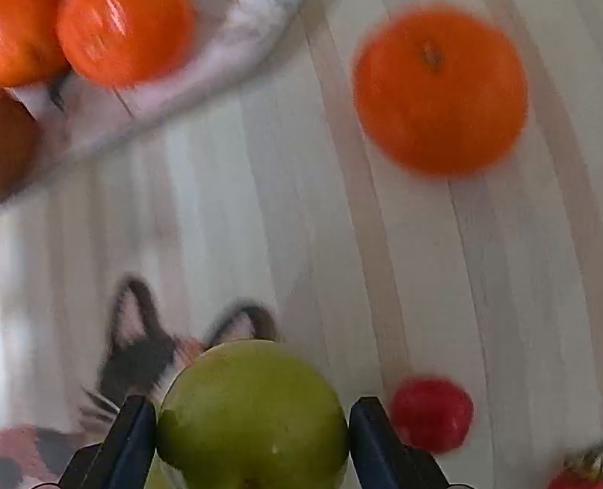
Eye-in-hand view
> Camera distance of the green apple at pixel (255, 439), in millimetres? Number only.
94
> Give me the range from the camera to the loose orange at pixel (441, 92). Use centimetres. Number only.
13.1
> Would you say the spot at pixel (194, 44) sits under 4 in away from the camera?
No.
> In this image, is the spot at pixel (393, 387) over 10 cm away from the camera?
Yes.
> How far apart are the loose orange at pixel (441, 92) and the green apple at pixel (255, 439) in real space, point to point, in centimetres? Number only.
11.0
